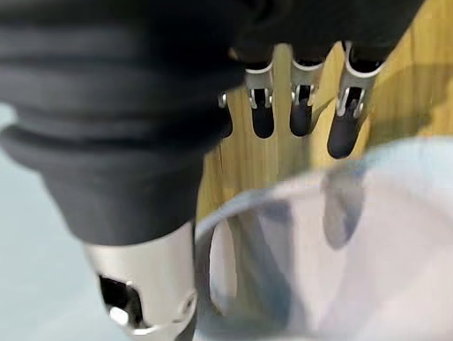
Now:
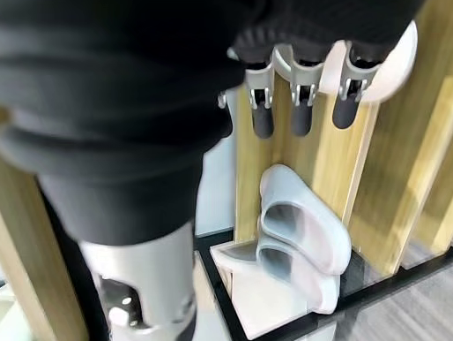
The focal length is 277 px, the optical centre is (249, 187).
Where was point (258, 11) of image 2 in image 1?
on the gripper
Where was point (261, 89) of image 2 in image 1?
on the gripper
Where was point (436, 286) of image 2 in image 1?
out of view
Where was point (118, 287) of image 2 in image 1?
on the gripper
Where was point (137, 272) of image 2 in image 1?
on the gripper
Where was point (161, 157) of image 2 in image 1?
on the gripper
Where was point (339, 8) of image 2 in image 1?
on the gripper
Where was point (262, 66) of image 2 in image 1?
on the gripper
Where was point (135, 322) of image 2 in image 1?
on the gripper
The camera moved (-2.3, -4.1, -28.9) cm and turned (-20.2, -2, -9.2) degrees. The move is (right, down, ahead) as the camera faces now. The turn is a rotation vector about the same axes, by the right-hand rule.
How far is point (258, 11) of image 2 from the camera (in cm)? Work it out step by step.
Same point in image 1: it moves with the camera, so can't triangulate
Depth ≈ 5.7 cm
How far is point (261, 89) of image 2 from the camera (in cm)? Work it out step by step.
Same point in image 1: it moves with the camera, so can't triangulate
Depth ≈ 14.6 cm
